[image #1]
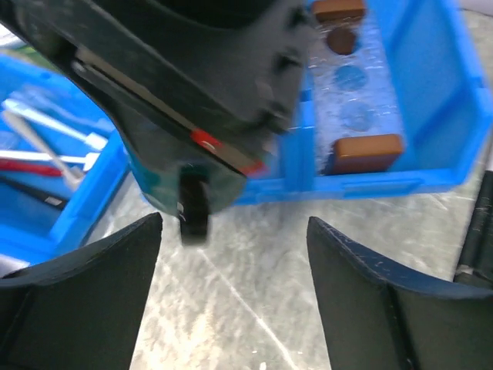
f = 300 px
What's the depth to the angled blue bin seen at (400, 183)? 11.2 inches
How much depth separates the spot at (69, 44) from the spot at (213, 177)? 2.5 inches
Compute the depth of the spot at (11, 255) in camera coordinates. 10.3 inches
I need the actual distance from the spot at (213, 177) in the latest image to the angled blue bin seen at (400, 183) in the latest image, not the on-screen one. 8.4 inches
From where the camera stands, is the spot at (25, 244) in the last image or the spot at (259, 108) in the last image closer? The spot at (259, 108) in the last image
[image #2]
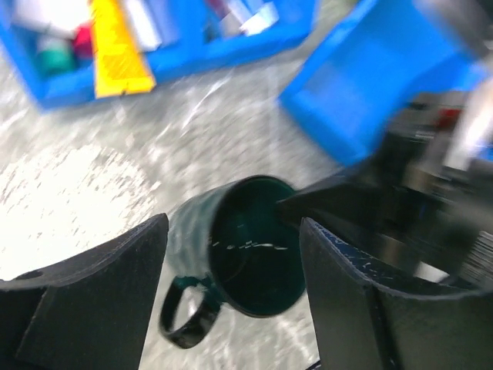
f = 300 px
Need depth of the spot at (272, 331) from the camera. 13.3 inches
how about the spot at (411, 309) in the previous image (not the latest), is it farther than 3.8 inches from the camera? Nope
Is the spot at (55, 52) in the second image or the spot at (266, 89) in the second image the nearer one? The spot at (55, 52) in the second image
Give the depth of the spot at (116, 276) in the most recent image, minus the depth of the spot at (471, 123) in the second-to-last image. -6.2 inches
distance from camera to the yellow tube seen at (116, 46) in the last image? 10.6 inches
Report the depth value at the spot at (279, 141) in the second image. 15.1 inches
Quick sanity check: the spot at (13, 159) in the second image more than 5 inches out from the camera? Yep
